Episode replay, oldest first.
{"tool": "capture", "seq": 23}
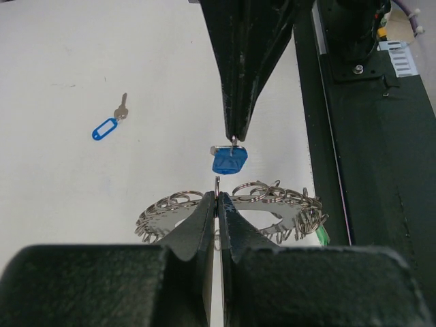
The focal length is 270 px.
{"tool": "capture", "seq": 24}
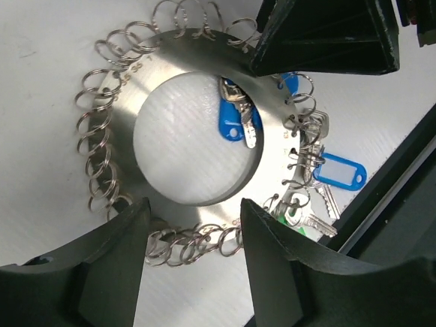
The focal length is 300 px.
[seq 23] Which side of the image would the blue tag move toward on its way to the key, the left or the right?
left
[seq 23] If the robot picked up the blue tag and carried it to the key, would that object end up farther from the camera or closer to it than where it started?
farther
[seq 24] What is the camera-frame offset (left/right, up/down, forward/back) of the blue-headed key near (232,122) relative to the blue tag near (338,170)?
left 0.085m, up 0.032m and back 0.027m
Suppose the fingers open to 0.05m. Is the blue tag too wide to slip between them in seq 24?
no
